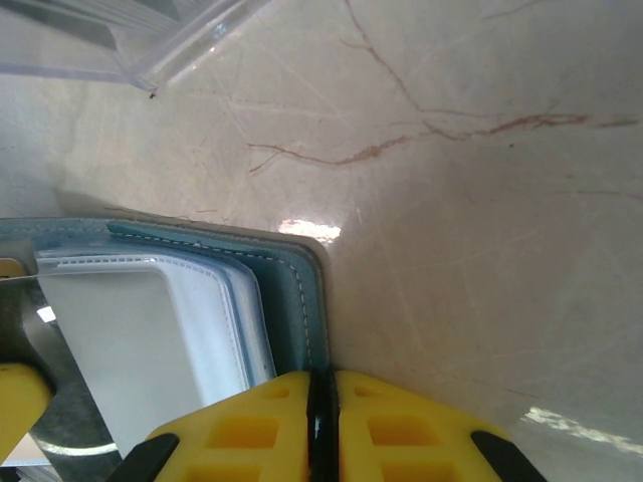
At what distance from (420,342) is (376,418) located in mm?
17

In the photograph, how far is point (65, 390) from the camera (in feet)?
0.44

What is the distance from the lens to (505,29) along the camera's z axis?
4.8cm

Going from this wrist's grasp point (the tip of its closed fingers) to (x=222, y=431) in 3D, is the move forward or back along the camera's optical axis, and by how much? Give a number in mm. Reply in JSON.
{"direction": "back", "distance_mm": 24}

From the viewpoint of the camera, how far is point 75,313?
0.11m

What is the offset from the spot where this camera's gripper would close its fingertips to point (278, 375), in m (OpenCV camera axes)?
(-0.010, -0.004, 0.000)

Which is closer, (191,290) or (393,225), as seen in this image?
(393,225)

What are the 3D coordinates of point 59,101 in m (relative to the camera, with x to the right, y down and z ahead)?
(-0.061, -0.033, 0.092)

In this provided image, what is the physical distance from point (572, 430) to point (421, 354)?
0.03 m

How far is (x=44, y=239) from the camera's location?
0.12 meters

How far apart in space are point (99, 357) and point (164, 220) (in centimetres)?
5.5

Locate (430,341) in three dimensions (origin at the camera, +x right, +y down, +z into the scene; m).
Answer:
(0.022, 0.019, 0.075)

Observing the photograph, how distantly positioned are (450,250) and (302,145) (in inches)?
1.21

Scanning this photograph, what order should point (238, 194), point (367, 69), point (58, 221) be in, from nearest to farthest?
point (367, 69), point (238, 194), point (58, 221)

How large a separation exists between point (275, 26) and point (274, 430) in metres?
0.07

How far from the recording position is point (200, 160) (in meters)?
0.08

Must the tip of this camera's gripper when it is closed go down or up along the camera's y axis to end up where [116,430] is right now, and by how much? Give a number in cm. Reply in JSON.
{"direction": "down", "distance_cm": 3.0}

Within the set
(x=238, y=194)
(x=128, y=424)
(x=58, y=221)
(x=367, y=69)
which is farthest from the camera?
(x=128, y=424)

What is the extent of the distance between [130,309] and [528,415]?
94 millimetres

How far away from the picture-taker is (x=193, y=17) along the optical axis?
0.07m

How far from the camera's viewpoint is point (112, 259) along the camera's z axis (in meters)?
0.10

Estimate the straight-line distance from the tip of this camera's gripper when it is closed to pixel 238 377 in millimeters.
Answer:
20

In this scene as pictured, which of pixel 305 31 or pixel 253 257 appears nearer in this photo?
pixel 305 31

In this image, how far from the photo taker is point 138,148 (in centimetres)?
8.7

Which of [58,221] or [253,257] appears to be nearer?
[253,257]

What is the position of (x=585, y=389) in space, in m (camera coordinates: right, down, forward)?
(0.045, 0.024, 0.065)

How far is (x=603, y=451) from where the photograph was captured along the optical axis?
6.9 cm
